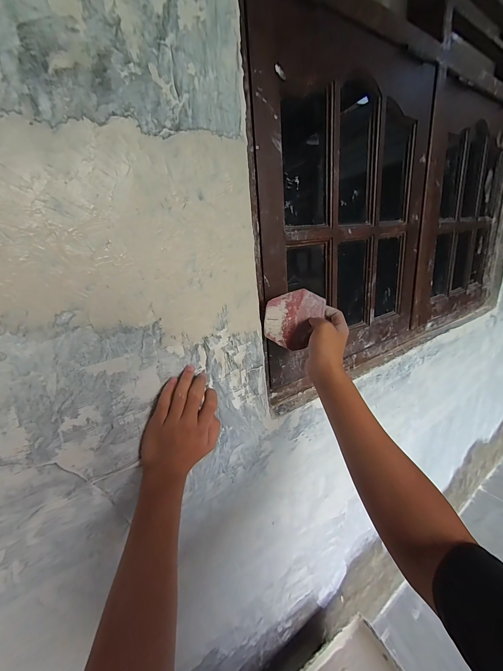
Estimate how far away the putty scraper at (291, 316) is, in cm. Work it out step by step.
Opposite edges: (264, 317), (324, 317)
Physical size: about 9.9 cm
Apparent size = 324 - 264 = 60 px
Focal length: about 270 px
Distance from the camera = focal length * physical size / apparent size = 270 * 9.9 / 60 = 44.5 cm
